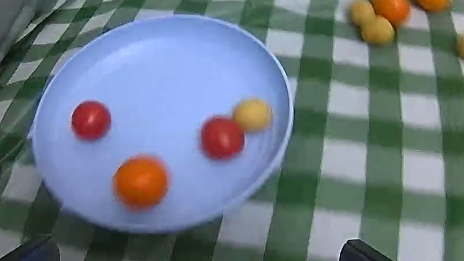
To fit around the orange located at 140,181, the fingers should spread 4 cm.
To fit around the red fruit located at 221,134, the fingers should spread 3 cm.
Depth-wise, of the yellow fruit located at 378,32 and the red fruit located at 221,134, the nearer is the red fruit.
The yellow fruit located at 378,32 and the orange located at 140,181 sit about 24 cm from each other.
